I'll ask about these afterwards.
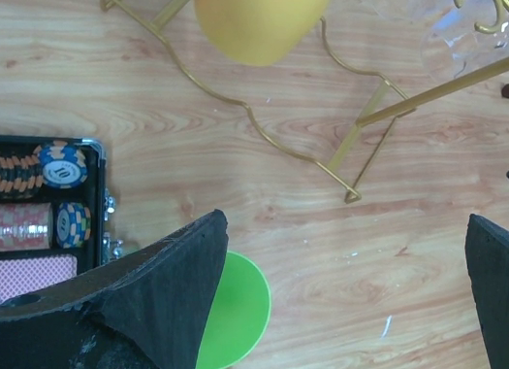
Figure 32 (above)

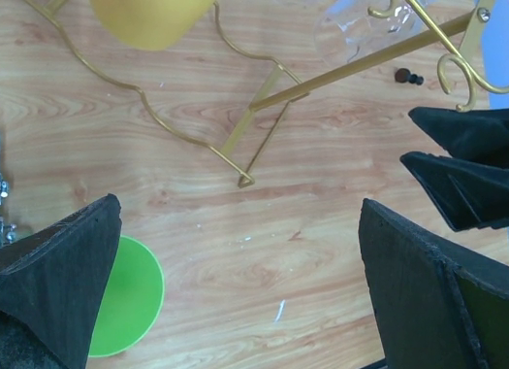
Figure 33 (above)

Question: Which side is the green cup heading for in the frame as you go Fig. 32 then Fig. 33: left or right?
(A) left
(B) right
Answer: (A) left

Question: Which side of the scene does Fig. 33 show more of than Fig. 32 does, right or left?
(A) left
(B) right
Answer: (B) right

